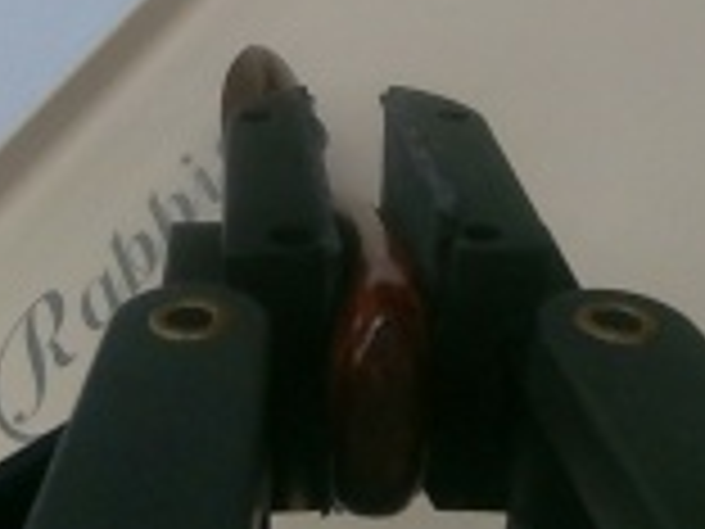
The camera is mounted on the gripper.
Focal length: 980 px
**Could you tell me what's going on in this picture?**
Two dark gripper jaws reach in over a pale, cream-coloured surface, with a shiny reddish-brown object between them. Grey decorative lettering runs diagonally along the left, and a brownish rounded tip pokes out behind the left jaw. The picture is rather dim and blurry.

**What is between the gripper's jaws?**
A glossy reddish-brown object

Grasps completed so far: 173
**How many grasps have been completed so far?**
So far, 173 grasps have been completed.

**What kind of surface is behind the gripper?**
It is a pale, cream-coloured surface with fancy grey lettering on it.

**Give the depth of the point at [399, 522] relative to the camera. (in centimeters) No need to be exact. Just the number.**
19

**Estimate how far from the lens the point at [603, 418] is. (in centimeters) No need to be exact. Just the number.**
7

**which one is more distant the point at [70, 282] or the point @ [368, 354]**
point at [70, 282]

**Which is closer to the camera if you compare the point at [531, 314] and the point at [612, 440]?**
point at [612, 440]

